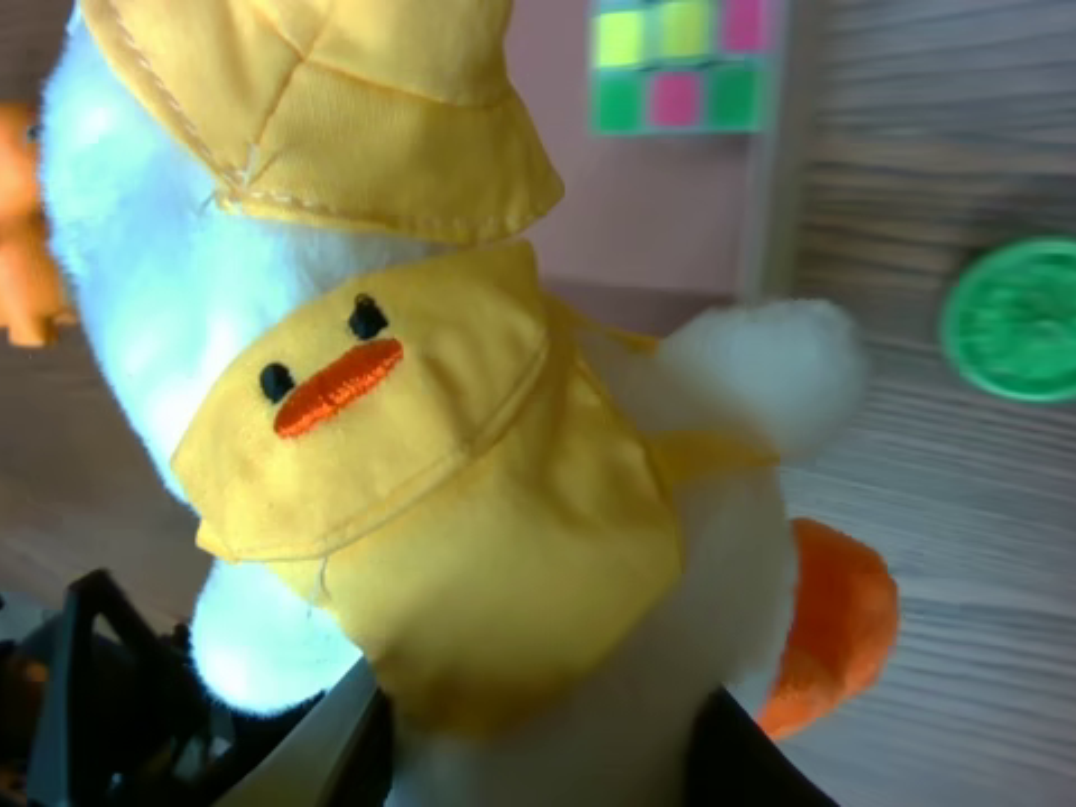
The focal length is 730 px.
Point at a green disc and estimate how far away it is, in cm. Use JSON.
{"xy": [1045, 319], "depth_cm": 21.8}
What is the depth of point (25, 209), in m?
0.418
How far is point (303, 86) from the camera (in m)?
0.068
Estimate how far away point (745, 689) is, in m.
0.075
